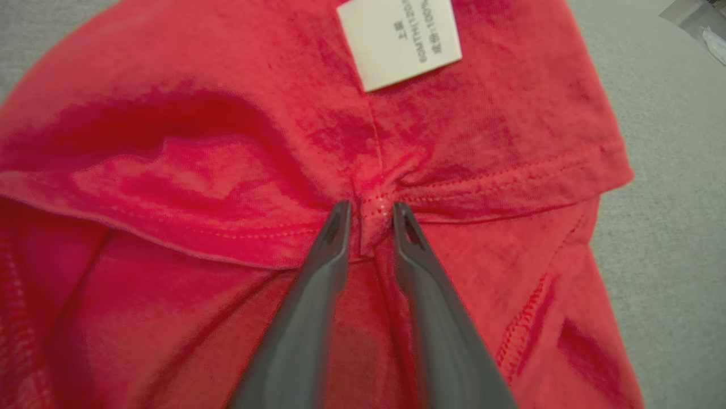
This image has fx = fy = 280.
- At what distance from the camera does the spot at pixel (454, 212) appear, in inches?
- Its depth is about 4.0 in.
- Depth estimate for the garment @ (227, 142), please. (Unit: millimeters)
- I'd say 95 mm.
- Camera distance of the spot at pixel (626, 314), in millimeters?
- Somewhere near 121 mm.
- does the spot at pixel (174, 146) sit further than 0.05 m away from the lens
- Yes.
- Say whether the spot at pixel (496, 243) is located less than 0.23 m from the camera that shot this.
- Yes.
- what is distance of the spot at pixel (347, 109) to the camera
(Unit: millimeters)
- About 100 mm from the camera.
